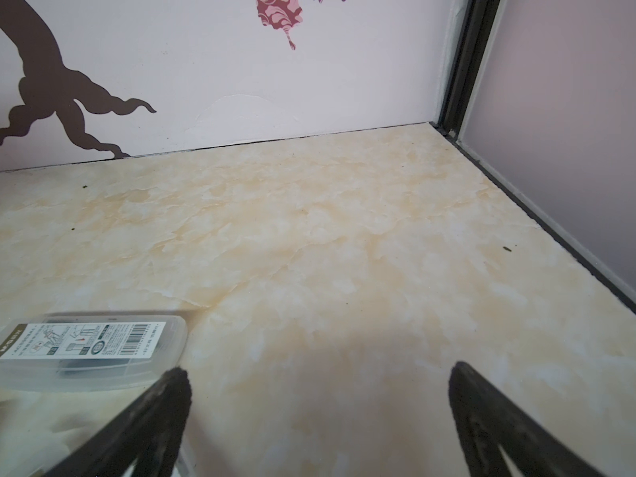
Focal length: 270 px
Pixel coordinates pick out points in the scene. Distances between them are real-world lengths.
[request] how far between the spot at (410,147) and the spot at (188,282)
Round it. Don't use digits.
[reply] thirty-six centimetres
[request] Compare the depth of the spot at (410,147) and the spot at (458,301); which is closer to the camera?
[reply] the spot at (458,301)
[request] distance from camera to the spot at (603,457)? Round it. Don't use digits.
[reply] fifteen centimetres
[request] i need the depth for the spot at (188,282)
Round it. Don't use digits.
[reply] twenty-four centimetres
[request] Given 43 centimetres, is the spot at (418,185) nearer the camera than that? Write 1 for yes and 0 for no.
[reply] 1
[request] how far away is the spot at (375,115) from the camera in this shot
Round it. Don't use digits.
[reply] forty-six centimetres
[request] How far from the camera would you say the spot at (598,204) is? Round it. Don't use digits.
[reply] twenty-six centimetres
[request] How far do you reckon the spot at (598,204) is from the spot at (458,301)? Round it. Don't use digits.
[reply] eighteen centimetres
